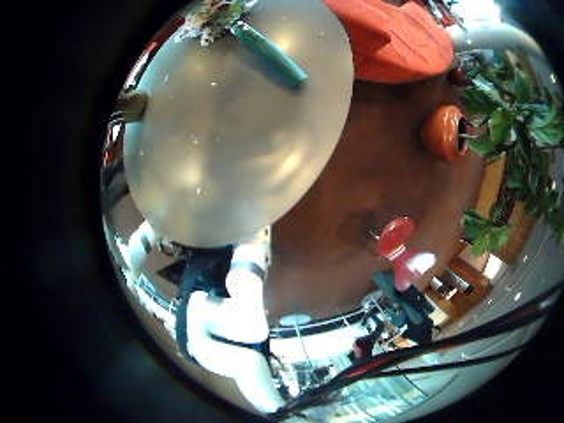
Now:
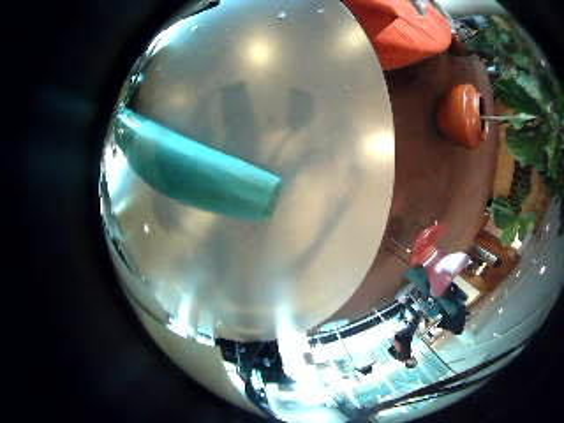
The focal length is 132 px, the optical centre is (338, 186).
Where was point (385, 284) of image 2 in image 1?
[352, 285]
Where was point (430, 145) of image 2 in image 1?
[411, 155]
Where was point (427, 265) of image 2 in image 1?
[393, 260]
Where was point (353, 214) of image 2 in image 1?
[327, 106]
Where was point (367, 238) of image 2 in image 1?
[331, 124]
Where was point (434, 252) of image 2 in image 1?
[402, 249]
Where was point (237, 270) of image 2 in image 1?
[264, 114]
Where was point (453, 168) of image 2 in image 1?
[432, 183]
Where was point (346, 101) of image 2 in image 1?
[333, 68]
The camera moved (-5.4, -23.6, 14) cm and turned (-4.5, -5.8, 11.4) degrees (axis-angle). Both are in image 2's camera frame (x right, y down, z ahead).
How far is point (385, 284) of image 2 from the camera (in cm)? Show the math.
Match in image 1: (352, 285)
Lens distortion: too large to triangulate
Estimated depth ≈ 176.1 cm
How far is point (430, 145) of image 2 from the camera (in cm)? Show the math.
Match in image 1: (411, 155)
Lens distortion: too large to triangulate
Estimated depth ≈ 119.8 cm
